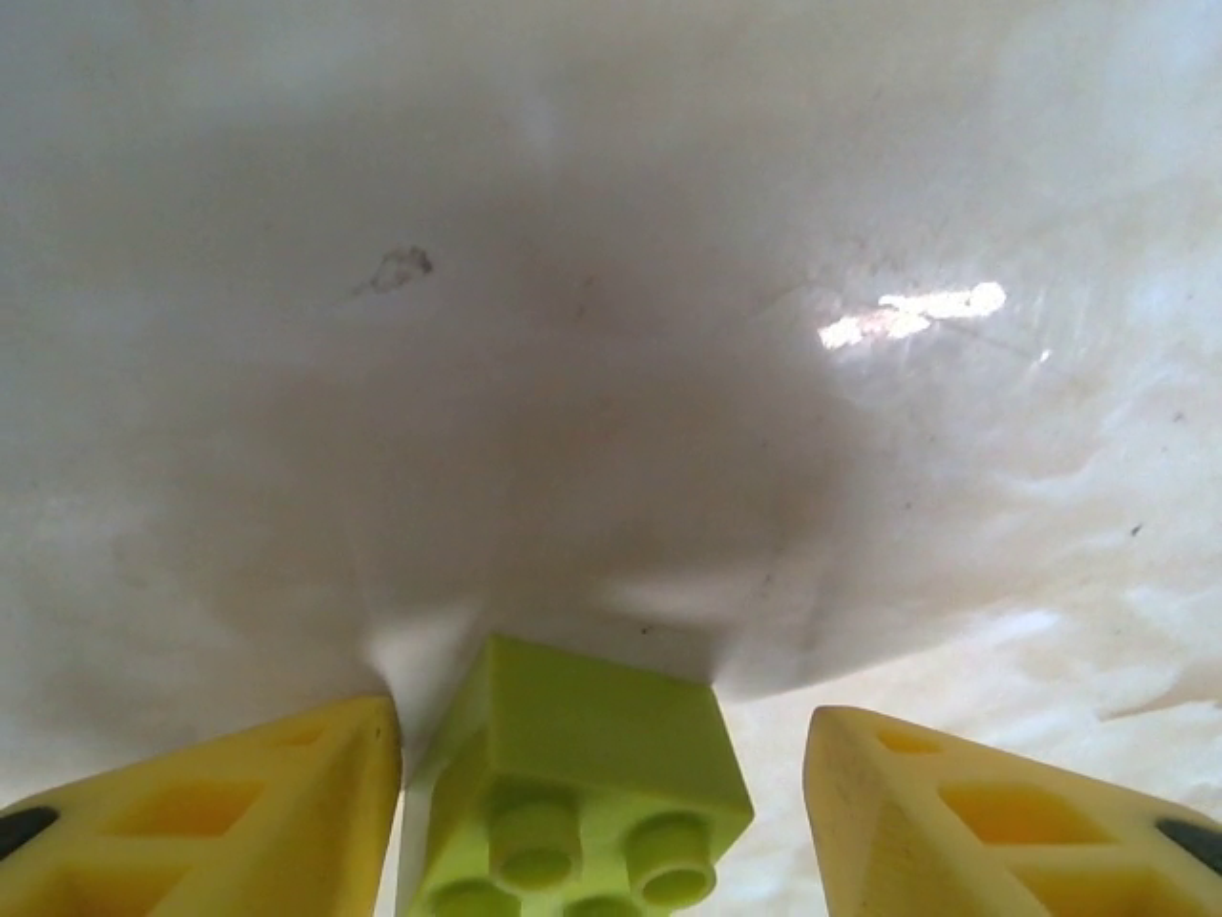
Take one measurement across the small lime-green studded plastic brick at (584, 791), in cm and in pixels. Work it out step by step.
True size: about 4.0 cm
Edges: (422, 772), (753, 811)
Size in the image = sqrt((753 - 422)^2 + (811 - 772)^2) = 333 px
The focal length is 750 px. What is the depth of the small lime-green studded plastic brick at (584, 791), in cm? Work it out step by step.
Depth = focal length * true size / size in the image = 750 * 4.0 / 333 = 9.0 cm
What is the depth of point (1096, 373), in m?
0.081
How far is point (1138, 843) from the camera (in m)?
0.061
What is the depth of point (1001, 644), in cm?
10.2
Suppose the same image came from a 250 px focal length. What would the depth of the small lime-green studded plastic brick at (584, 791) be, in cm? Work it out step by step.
Depth = focal length * true size / size in the image = 250 * 4.0 / 333 = 3.0 cm
